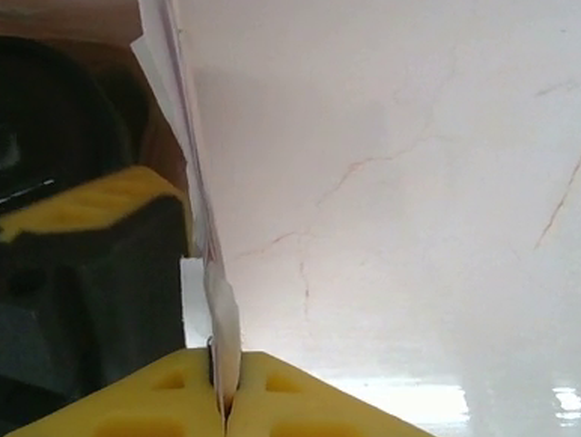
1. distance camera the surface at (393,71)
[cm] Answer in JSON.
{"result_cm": 32.0}
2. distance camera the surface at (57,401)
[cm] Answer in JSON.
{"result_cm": 9.9}
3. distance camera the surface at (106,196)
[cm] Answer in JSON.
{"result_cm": 12.4}
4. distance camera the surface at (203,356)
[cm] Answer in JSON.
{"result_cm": 8.9}
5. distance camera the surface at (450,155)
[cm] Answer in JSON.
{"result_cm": 32.4}
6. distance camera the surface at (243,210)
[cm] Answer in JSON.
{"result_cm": 34.0}
